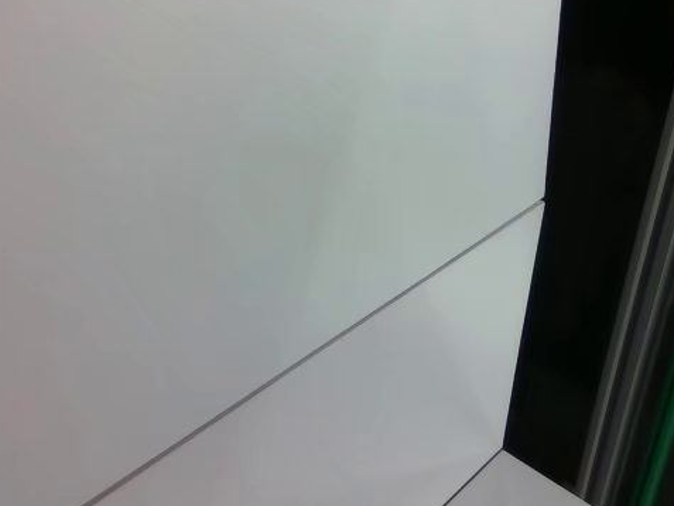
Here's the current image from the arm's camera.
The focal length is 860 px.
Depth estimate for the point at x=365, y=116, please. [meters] 0.606 m or so.
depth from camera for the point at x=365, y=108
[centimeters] The camera is 60.3 cm from the point at x=365, y=108.
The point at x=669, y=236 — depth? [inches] It's roughly 64.9 in from the lens.
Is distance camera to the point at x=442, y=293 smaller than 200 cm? Yes
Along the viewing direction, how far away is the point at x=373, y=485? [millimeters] Estimated at 842 mm.
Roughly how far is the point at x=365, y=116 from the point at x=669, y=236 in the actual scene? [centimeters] 121.5 cm
